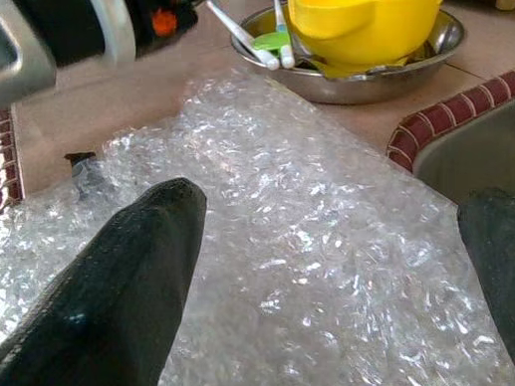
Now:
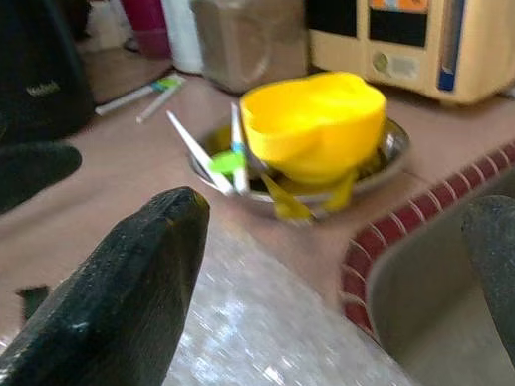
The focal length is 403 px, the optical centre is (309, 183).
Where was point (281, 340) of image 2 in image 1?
[336, 180]
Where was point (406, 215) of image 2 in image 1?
[458, 107]
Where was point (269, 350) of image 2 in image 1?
[324, 188]
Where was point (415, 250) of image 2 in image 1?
[464, 145]
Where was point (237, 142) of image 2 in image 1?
[281, 25]
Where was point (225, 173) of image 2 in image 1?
[270, 50]
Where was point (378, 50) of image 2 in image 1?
out of view
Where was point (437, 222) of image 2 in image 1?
[489, 118]
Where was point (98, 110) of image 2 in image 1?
hidden
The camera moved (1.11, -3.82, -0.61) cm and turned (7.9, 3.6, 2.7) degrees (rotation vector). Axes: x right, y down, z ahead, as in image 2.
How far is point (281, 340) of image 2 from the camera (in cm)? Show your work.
Same point in image 1: (336, 180)
Lens distortion: small
Corrected for the turn = (336, 180) rotated by (-7.9, -3.6, -2.7) degrees = (312, 235)
Parallax in y = 235 − 340 = -105 px
Pixels from centre = 235 − 183 = 52 px
Depth = (focal length × move down − pixels from centre × move ahead) ÷ parallax = (403 × (-3.82) − 52 × (-0.61)) ÷ (-105) = (-1539.46 − (-31.72)) ÷ (-105) = -1507.74 ÷ (-105) = 14.4 cm
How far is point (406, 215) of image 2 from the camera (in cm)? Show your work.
Same point in image 1: (458, 107)
Lens distortion: small
Corrected for the turn = (458, 107) rotated by (-7.9, -3.6, -2.7) degrees = (425, 158)
Parallax in y = 158 − 215 = -57 px
Pixels from centre = 158 − 183 = -25 px
Depth = (focal length × move down − pixels from centre × move ahead) ÷ parallax = (403 × (-3.82) − (-25) × (-0.61)) ÷ (-57) = (-1539.46 − 15.25) ÷ (-57) = -1554.71 ÷ (-57) = 27.3 cm
